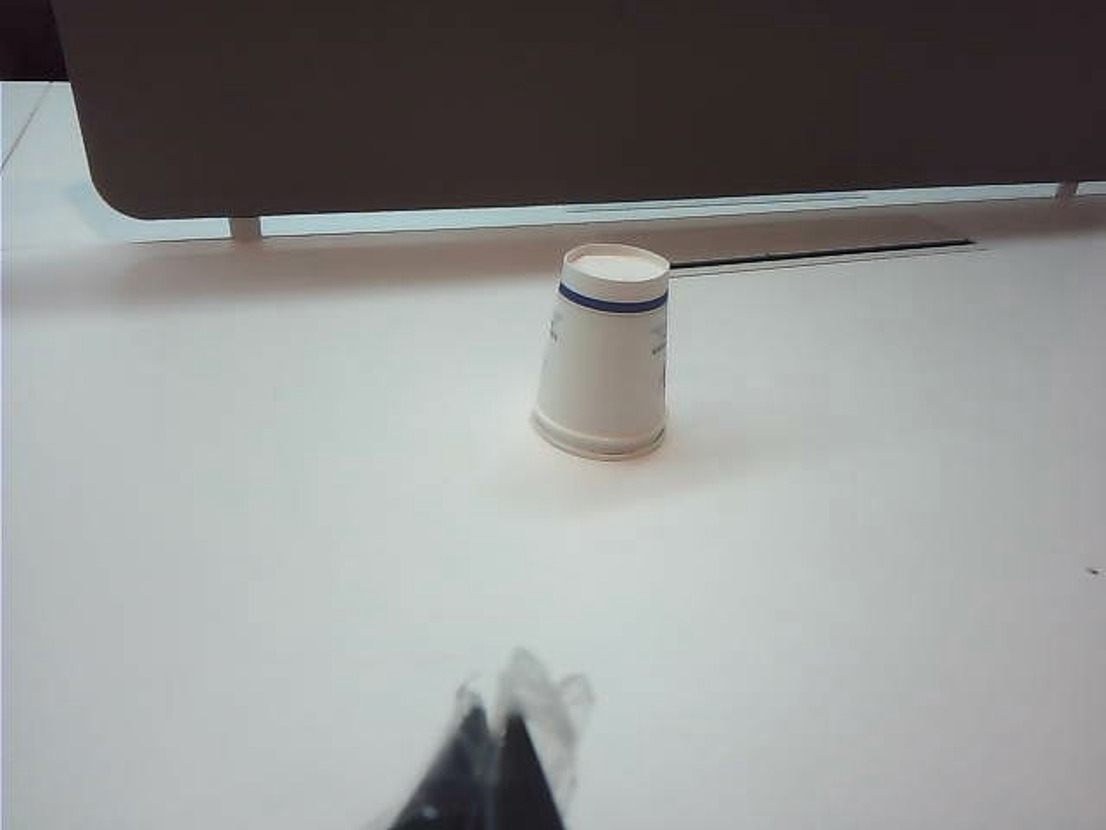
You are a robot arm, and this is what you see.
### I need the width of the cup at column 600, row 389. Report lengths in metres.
Approximately 0.060 metres.

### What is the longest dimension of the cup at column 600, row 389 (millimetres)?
Approximately 111 millimetres.

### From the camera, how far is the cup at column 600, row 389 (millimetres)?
Approximately 399 millimetres.

